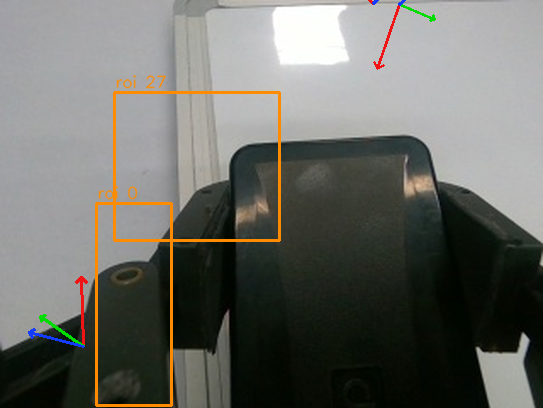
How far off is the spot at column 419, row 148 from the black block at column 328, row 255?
approx 34 mm
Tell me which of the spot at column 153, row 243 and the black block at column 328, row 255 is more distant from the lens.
The spot at column 153, row 243 is further away.
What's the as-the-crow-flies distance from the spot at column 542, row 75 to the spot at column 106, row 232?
About 254 mm apart.
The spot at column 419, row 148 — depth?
Close to 83 mm.
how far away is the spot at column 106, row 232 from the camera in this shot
Somewhere near 156 mm.
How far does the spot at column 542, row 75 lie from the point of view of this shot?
The depth is 211 mm.
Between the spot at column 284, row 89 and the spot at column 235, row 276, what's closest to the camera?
Pretty sure it's the spot at column 235, row 276.
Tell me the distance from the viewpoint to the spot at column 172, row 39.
Its depth is about 216 mm.
